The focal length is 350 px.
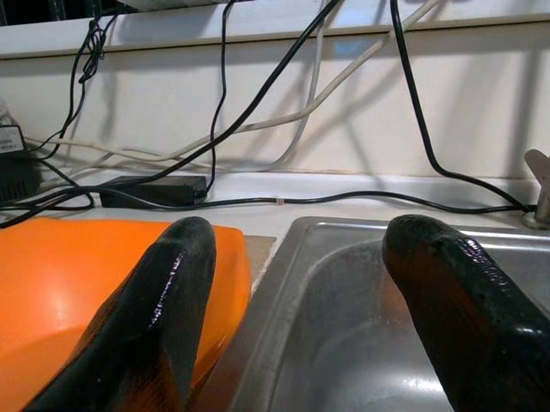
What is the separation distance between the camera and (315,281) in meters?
0.295

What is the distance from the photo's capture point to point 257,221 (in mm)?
400

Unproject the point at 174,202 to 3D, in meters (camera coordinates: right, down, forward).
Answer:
(-0.125, 0.002, 0.445)

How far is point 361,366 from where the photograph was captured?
349 mm

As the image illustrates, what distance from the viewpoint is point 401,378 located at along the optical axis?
1.170 ft

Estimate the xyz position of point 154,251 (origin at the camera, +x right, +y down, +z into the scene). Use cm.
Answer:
(-2.6, 1.1, 7.6)

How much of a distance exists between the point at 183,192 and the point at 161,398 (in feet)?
1.290

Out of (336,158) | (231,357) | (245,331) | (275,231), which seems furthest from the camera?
(336,158)

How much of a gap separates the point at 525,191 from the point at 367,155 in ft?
0.590

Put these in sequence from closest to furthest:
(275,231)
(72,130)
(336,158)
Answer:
(275,231) → (336,158) → (72,130)

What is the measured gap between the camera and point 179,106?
18.37 inches

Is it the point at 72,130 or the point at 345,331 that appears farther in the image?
the point at 72,130

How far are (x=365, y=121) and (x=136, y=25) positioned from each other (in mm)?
314

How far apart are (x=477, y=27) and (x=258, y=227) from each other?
12.51 inches

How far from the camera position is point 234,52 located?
43.0cm

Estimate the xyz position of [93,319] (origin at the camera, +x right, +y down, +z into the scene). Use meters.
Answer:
(-0.033, 0.022, 0.064)

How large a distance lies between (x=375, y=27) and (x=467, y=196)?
0.721 ft

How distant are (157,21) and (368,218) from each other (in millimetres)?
352

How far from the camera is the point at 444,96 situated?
15.46 inches

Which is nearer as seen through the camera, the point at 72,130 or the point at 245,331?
the point at 245,331

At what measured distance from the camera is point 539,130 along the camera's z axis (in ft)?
1.252

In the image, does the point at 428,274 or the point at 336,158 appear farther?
the point at 336,158

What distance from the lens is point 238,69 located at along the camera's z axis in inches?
17.13
